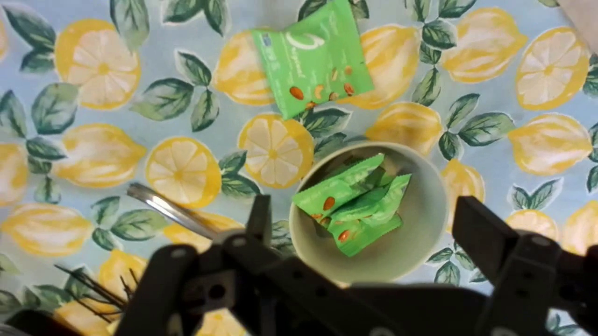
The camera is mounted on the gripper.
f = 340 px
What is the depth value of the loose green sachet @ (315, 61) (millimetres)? The depth is 298 millimetres.
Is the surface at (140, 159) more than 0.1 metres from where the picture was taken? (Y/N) Y.
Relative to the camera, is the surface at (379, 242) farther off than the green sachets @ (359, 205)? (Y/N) Y.
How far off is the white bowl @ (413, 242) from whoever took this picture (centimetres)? The white bowl @ (413, 242) sits about 33.0 centimetres away.
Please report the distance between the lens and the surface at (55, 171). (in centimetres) Looks like 34.0 centimetres.
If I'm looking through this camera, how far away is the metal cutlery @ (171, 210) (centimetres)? The depth is 35.5 centimetres.
